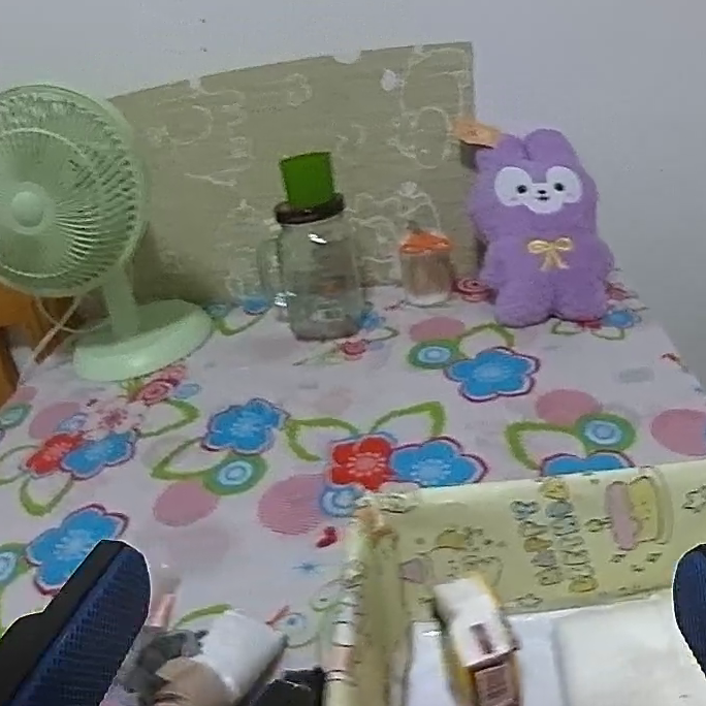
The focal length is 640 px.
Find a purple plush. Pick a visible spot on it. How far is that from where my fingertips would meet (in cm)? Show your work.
Where the fingertips would meet: pixel (415, 542), depth ~ 12.9 cm
Purple plush: pixel (532, 206), depth ~ 61.9 cm
Forward = object depth - fingertip depth = 61.9 - 12.9 = 49.0 cm
Right of the fingertips ~ 12.2 cm
Down from the fingertips ~ -19.8 cm
Total distance = sqrt(forward**2 + right**2 + down**2) = sqrt(49.0**2 + 12.2**2 + (-19.8)**2) = 54.2 cm
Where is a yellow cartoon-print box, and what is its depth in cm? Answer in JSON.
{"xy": [567, 542], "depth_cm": 28.7}
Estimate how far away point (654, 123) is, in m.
0.67
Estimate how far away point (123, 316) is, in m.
0.66
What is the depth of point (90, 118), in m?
0.48
